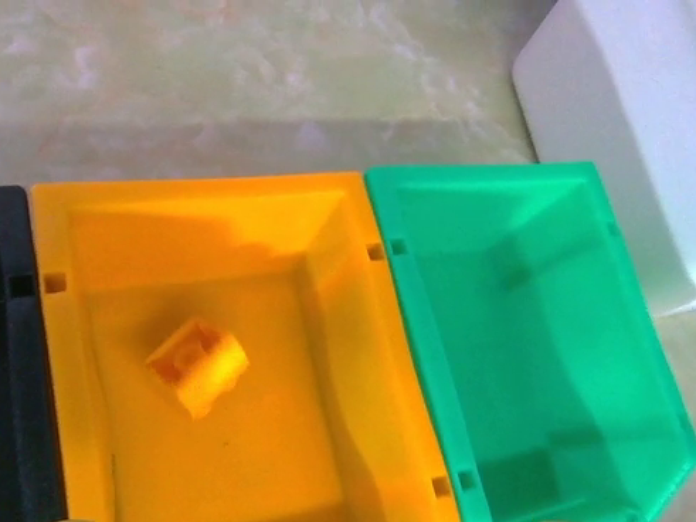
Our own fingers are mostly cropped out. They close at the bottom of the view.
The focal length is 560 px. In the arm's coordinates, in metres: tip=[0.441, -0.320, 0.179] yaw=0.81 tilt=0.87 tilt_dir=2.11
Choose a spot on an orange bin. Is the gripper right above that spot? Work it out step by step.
Orange bin: at (209, 199)
Spot straight below the gripper: (200, 516)
Error right in the picture ≈ -0.014 m
Error up in the picture ≈ 0.106 m
Picture right, in the arm's axes = (cos(yaw), sin(yaw)) = (cos(0.81), sin(0.81)) = (0.689, 0.724)
Picture up, in the arm's axes = (-sin(yaw), cos(yaw)) = (-0.724, 0.689)
Move = error right · picture right + error up · picture up = -0.014 · (0.689, 0.724) + 0.106 · (-0.724, 0.689) = (-0.086, 0.063) m
New position = tip + move = (0.441, -0.320) + (-0.086, 0.063) = (0.355, -0.257) m
Distance to move = √((-0.086)² + 0.063²) = 0.107 m
Lined up (within 0.02 m)? 0.107 ≥ 0.02, so no
